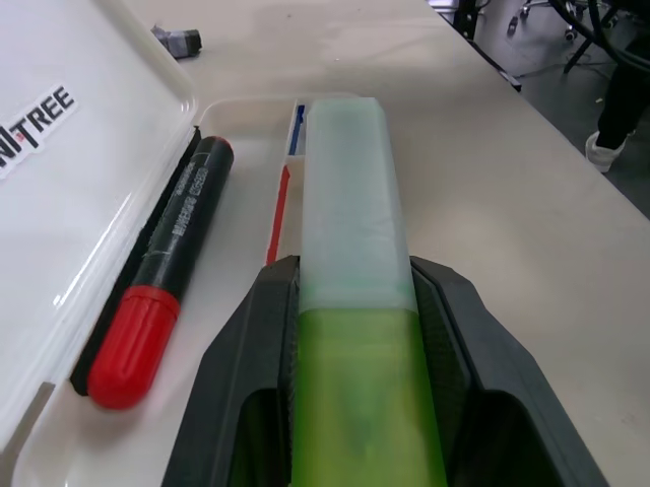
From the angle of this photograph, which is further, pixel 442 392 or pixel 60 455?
pixel 60 455

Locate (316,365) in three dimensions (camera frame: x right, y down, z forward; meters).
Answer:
(-0.002, 0.023, 0.077)

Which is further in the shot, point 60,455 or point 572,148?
point 572,148

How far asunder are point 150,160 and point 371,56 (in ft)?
0.657

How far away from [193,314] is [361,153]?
0.082 m

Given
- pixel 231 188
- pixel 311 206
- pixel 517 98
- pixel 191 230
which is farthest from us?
pixel 517 98

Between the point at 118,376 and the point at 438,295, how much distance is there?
3.48 inches

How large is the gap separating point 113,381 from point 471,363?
95 mm

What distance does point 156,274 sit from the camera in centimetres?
12.9

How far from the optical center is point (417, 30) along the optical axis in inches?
13.01

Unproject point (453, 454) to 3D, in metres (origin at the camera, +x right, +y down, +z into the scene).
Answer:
(0.021, 0.035, 0.066)

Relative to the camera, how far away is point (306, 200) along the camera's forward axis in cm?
10.6

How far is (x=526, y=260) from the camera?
15.2 centimetres

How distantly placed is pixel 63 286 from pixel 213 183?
70mm

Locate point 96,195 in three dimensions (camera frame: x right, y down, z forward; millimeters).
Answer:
(-79, -17, 138)

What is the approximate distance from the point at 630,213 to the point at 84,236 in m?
0.210

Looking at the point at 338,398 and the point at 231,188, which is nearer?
the point at 338,398

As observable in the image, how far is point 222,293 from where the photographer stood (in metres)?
0.149

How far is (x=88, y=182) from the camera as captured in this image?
137 millimetres

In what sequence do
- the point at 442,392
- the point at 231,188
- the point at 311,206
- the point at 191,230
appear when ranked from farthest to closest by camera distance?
the point at 231,188 → the point at 191,230 → the point at 311,206 → the point at 442,392

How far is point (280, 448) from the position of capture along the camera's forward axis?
0.063 meters

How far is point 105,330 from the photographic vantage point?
0.400ft

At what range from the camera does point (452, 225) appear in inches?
6.59
